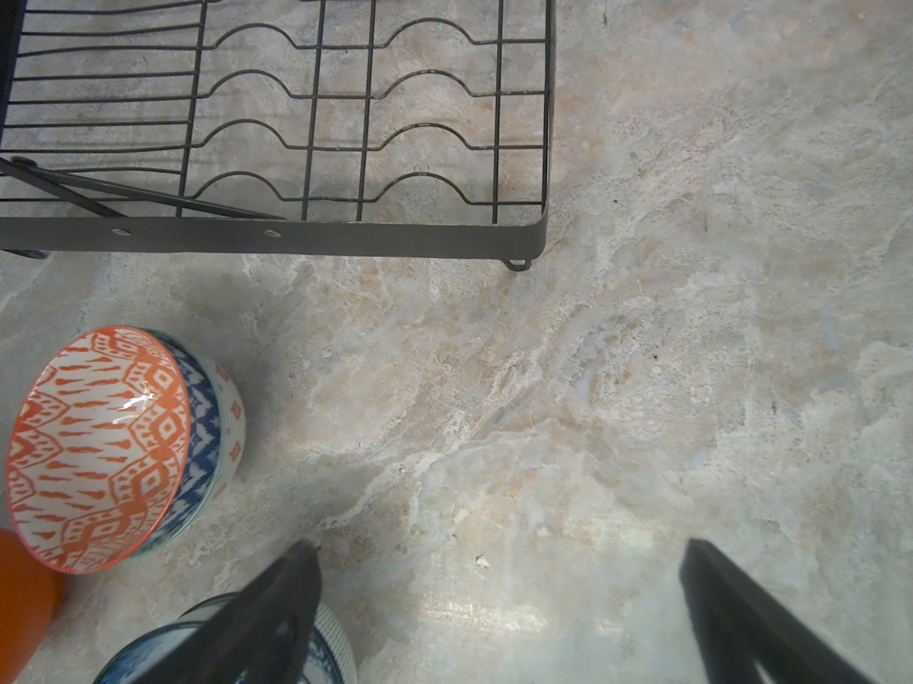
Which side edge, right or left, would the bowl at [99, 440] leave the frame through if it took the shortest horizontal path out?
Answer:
left
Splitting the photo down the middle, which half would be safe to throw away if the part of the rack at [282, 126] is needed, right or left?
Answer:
right
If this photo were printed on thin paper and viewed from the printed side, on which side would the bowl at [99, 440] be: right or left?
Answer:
left
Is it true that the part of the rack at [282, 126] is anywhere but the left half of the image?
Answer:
no
